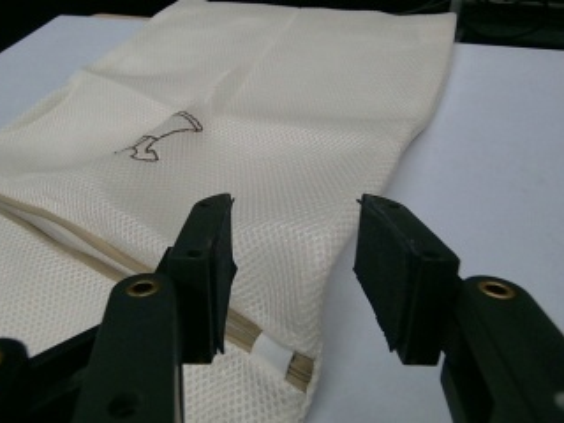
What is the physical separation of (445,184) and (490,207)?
32 millimetres

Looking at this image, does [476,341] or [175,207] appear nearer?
[476,341]

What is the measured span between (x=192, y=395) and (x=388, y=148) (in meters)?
0.199

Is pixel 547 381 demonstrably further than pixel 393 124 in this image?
No

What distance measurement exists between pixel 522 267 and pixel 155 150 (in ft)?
0.862

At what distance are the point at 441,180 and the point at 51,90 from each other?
0.422m

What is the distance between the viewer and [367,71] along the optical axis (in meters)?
0.355

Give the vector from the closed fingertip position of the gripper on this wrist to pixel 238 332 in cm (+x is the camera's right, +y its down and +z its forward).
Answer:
(-2.6, 5.6, 9.0)

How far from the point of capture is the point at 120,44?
45.0 cm

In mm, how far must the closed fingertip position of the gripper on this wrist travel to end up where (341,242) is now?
99

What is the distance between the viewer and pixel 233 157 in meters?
0.303

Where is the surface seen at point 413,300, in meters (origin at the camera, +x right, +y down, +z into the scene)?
(0.026, 0.017, 0.076)

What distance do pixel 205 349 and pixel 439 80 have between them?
32.3cm

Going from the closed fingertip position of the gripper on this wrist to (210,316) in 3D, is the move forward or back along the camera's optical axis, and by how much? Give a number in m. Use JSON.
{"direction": "back", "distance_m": 0.036}

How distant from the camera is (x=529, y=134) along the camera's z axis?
0.290 m

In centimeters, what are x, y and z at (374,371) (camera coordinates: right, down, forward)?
(4.7, 8.2, 20.0)

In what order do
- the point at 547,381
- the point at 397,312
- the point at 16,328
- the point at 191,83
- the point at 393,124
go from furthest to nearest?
1. the point at 191,83
2. the point at 393,124
3. the point at 16,328
4. the point at 397,312
5. the point at 547,381

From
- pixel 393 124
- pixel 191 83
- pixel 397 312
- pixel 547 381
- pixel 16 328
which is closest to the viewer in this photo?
pixel 547 381

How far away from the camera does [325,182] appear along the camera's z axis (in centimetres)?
25.5

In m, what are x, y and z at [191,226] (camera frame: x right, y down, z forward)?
(-0.021, 0.003, 0.086)

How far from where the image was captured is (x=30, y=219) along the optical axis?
26.8 centimetres

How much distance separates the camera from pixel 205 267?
0.242ft

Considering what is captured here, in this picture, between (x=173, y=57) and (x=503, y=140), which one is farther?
(x=173, y=57)

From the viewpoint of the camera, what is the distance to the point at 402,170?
283 mm

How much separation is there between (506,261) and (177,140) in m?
0.248

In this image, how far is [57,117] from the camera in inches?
14.61

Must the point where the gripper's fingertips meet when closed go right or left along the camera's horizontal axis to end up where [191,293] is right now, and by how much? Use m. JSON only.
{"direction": "left", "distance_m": 0.021}
